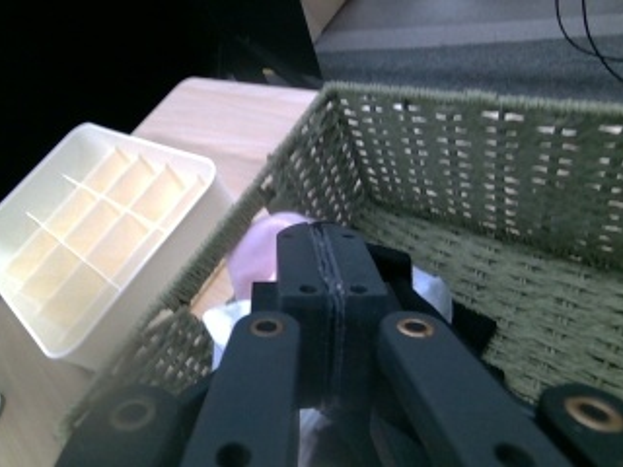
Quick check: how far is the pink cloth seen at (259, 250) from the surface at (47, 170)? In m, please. About 0.388 metres
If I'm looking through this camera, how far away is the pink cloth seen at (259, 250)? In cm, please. About 25.6 centimetres
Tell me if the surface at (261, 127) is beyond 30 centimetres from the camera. Yes
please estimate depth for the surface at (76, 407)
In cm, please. About 20.5 centimetres
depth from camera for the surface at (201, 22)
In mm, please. About 1462 millimetres
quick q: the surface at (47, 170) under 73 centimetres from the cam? Yes
